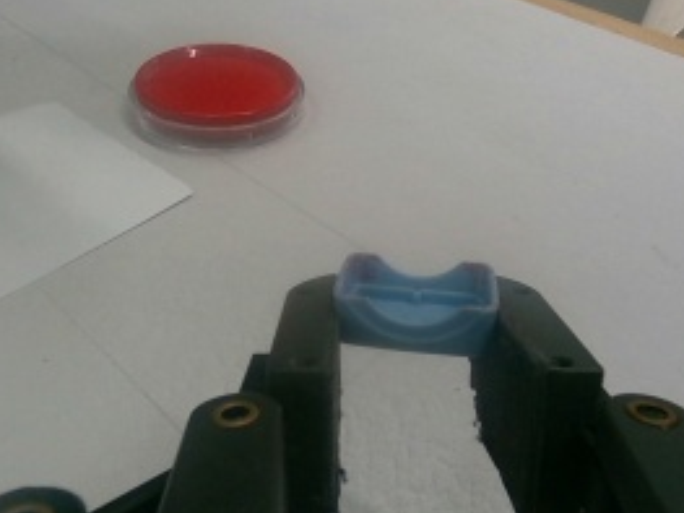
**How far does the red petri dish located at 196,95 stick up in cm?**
1.5 centimeters

